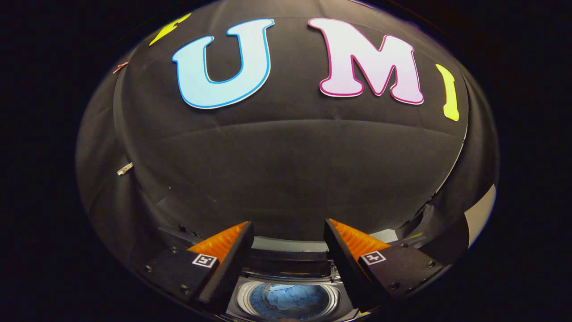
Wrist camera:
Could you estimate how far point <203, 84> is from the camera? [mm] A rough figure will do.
280 mm
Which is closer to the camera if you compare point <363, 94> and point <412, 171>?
point <363, 94>
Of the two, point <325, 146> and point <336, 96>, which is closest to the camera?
point <336, 96>
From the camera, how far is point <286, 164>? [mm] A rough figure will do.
428 mm
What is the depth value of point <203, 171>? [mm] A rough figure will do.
447 mm
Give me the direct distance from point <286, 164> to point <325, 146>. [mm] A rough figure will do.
127 mm
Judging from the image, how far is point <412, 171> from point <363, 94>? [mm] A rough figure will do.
410 mm
